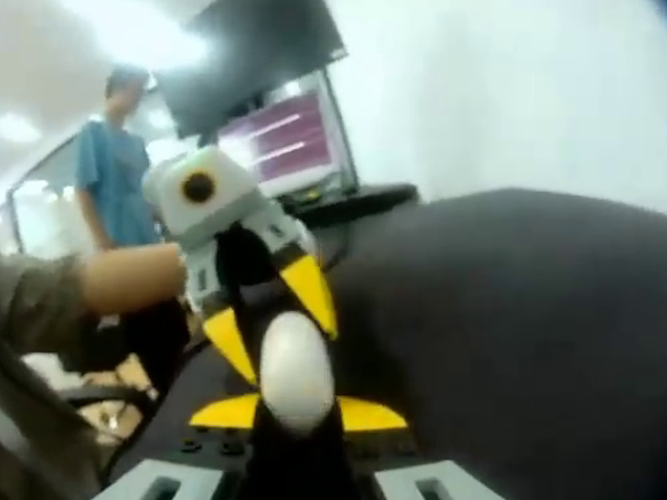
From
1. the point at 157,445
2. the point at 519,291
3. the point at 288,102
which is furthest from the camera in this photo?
the point at 288,102

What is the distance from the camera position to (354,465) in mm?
60

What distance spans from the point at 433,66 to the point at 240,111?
67.1cm

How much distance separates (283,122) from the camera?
0.700m

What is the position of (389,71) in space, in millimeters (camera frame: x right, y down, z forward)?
(283, -834, 1124)

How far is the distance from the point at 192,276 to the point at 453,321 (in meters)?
0.184

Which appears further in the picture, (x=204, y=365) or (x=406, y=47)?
(x=406, y=47)

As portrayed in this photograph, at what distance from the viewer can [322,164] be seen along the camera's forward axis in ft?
2.206

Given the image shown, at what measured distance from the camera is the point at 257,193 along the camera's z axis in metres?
0.206

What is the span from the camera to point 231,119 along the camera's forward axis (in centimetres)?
76.9

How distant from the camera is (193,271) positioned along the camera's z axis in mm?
189

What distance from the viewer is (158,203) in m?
0.183

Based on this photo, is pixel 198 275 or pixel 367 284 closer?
pixel 198 275

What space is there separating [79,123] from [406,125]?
338.5 cm

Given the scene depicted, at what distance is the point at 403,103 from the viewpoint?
1137 mm

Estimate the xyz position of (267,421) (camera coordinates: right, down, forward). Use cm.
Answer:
(-2.3, 6.5, 9.0)

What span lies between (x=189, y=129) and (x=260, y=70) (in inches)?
13.58

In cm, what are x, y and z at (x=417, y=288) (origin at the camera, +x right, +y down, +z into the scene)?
(7.1, 3.2, 23.0)

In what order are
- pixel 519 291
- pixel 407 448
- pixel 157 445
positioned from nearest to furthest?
pixel 407 448
pixel 157 445
pixel 519 291

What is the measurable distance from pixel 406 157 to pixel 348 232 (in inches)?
38.74

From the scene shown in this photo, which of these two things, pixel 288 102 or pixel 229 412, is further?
pixel 288 102

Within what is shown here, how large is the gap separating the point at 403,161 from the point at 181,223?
1382 millimetres

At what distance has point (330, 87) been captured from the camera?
2149mm
